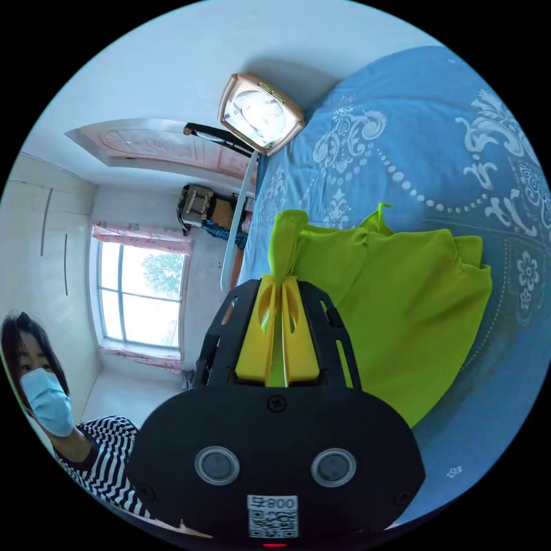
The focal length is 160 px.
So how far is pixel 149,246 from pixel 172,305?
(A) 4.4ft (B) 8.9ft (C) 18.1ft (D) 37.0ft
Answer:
(A) 4.4ft
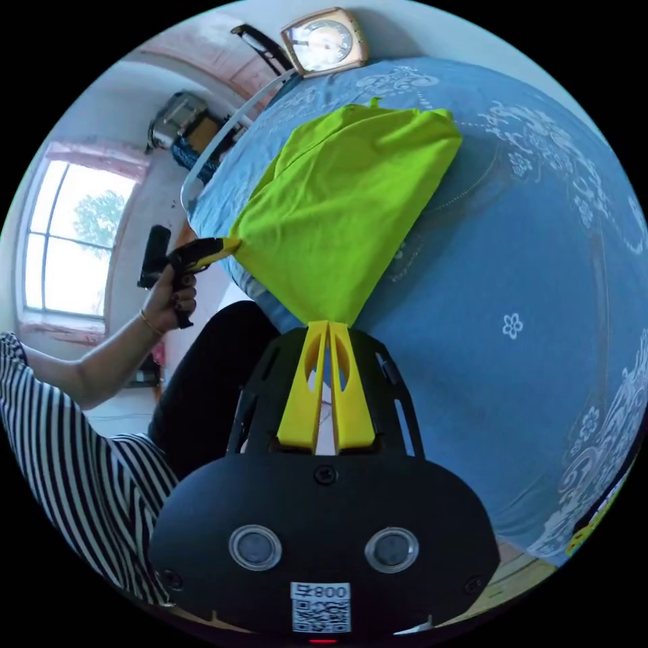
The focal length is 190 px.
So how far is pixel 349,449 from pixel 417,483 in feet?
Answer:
0.1ft
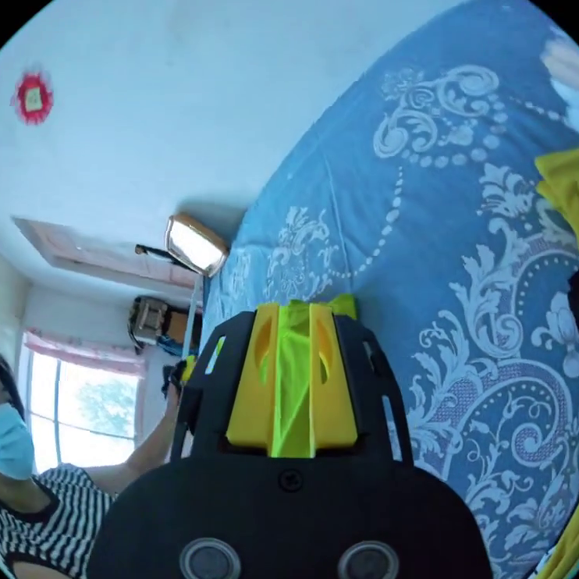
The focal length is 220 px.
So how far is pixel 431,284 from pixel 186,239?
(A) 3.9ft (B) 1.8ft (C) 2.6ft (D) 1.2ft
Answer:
(A) 3.9ft
